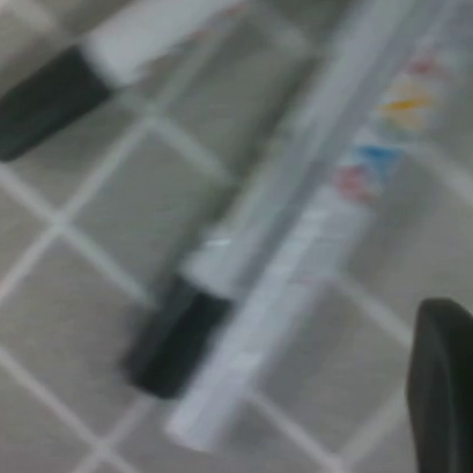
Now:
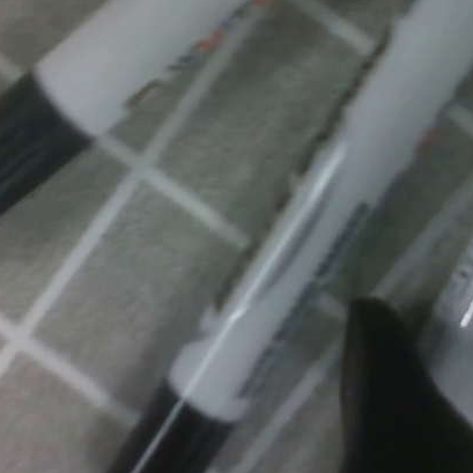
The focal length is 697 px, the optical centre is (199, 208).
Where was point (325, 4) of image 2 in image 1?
[283, 13]
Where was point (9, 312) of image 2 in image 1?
[55, 204]
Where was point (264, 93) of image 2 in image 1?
[237, 69]
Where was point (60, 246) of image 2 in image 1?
[91, 162]
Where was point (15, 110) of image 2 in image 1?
[73, 65]
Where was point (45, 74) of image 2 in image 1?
[95, 44]
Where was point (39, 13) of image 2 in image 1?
[91, 1]
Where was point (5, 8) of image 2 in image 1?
out of view
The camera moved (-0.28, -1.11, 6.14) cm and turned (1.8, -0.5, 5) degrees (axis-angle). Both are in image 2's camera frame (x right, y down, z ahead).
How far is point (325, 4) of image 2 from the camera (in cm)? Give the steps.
In image 1: (283, 13)
Lens distortion: small
Corrected for the turn = (283, 13) rotated by (-1.8, 0.5, -5) degrees = (272, 29)
Parallax in x = 272 - 325 = -53 px
Pixels from centre = 272 - 199 = 73 px
Depth = (focal length * move right - pixels from centre * move ahead) / parallax = (697 * (-0.28) - 73 * 6.14) / (-53) = (-195.16 - 448.22) / (-53) = -643.38 / (-53) = 12.1 cm
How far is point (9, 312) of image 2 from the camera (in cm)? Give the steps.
In image 1: (55, 204)
Lens distortion: small
Corrected for the turn = (55, 204) rotated by (-1.8, 0.5, -5) degrees = (62, 238)
Parallax in y = 238 - 312 = -74 px
Pixels from centre = 238 - 208 = 30 px
Depth = (focal length * move down - pixels from centre * move ahead) / parallax = (697 * (-1.11) - 30 * 6.14) / (-74) = (-773.67 - 184.2) / (-74) = -957.87 / (-74) = 12.9 cm
